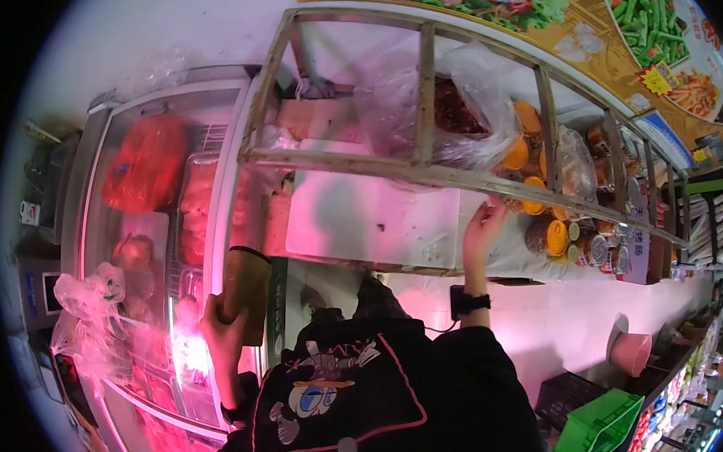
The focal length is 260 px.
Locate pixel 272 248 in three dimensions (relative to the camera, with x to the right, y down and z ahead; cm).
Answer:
(-22.2, 5.5, 60.5)

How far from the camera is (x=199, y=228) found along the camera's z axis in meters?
0.715

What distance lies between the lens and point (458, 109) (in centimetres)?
49.7

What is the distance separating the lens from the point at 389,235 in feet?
2.038

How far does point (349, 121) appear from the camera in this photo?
61.6 cm

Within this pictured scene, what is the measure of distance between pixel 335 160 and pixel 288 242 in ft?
1.020

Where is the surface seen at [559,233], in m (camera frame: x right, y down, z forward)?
(0.532, 0.015, 0.538)

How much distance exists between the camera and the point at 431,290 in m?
1.181

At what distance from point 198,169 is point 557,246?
1141mm

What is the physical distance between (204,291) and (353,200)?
421mm

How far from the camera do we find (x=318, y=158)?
0.368m

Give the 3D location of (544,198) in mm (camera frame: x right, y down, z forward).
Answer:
(323, -53, 368)

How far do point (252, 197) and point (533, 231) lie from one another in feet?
2.680

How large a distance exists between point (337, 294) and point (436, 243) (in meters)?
0.789

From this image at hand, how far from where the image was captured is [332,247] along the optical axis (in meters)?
0.614

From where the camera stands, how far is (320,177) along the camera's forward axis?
61.6 cm

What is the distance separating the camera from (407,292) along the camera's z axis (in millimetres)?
1301

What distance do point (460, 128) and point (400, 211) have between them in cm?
24.8
